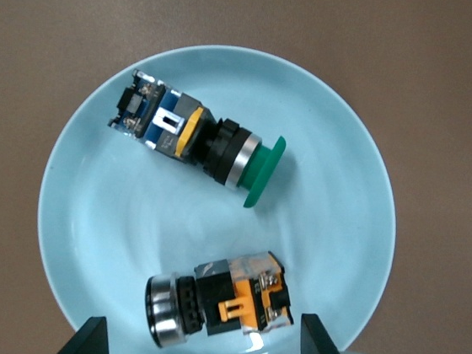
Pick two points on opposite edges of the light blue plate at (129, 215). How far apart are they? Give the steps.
Physical size: about 18.3 cm
Edges: (39, 221), (394, 221)
Apparent size = 394 - 39 = 355 px
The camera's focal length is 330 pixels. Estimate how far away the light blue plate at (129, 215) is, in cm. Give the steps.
Depth = focal length * physical size / apparent size = 330 * 18.3 / 355 = 17.0 cm
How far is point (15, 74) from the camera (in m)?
0.189
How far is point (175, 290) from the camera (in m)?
0.153
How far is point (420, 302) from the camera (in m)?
0.179
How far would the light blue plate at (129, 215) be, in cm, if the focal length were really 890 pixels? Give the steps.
Depth = focal length * physical size / apparent size = 890 * 18.3 / 355 = 45.9 cm
